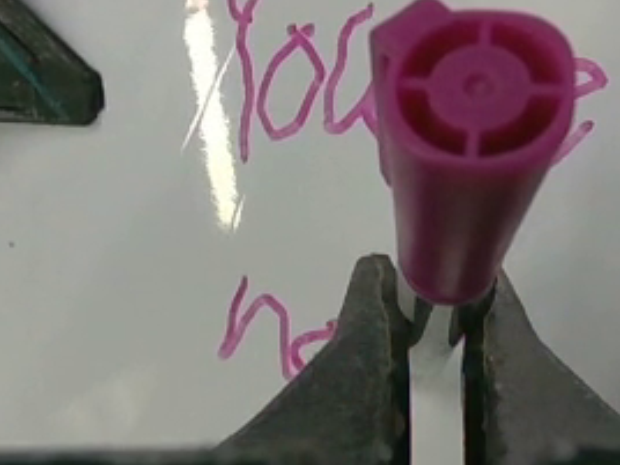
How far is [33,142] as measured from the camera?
0.261 metres

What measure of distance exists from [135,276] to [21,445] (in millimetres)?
70

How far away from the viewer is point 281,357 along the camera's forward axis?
9.15 inches

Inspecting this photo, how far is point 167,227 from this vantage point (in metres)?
0.243

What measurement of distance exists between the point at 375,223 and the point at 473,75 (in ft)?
0.492

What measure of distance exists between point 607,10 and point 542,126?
0.411 feet

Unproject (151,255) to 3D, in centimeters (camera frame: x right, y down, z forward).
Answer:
(-4.0, 0.6, 24.7)

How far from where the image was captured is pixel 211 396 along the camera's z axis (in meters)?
0.245

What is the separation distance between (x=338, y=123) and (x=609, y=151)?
64 millimetres

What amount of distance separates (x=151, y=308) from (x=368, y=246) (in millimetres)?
68

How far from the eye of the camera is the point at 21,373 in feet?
0.913

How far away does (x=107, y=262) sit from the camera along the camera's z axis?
0.255 m

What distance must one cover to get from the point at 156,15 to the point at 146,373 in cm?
9.5

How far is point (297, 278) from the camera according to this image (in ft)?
0.742

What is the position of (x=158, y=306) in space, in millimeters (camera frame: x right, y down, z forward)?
(-39, 19, 249)

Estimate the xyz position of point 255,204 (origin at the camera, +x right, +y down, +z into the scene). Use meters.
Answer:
(-0.013, -0.007, 0.229)

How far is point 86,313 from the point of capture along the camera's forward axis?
0.860ft

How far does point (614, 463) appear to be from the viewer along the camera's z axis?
4.0cm
